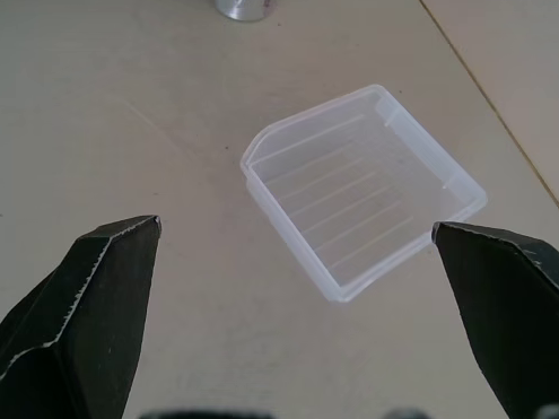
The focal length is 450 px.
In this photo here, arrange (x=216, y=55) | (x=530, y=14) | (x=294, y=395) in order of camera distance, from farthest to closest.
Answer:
1. (x=530, y=14)
2. (x=216, y=55)
3. (x=294, y=395)

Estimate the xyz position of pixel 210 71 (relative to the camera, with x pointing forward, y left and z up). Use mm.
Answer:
(326, 51, 102)

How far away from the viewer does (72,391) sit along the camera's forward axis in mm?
62

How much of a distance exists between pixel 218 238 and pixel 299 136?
10.0 cm

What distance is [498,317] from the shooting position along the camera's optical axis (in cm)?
8.3

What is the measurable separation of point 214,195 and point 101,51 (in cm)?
14.1

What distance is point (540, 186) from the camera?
350 mm

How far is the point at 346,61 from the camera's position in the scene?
0.368 meters

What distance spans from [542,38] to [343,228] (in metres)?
0.342

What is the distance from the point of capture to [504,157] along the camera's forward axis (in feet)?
1.169

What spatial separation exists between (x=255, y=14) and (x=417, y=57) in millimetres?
148

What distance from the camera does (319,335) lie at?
24.6cm

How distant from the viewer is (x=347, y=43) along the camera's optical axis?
0.381m

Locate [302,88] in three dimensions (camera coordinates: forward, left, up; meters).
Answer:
(0.340, -0.017, 0.092)

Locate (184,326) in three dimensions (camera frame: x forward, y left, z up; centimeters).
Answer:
(23.2, 4.9, -6.0)

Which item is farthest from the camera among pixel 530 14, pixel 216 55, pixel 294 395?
pixel 530 14

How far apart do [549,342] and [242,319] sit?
0.186 m

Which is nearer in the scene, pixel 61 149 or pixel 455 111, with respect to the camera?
pixel 61 149

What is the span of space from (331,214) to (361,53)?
0.547 ft

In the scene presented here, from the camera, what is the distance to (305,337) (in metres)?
0.244

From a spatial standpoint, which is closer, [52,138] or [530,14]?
[52,138]

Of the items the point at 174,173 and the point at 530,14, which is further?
the point at 530,14

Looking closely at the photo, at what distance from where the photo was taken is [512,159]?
1.174 feet
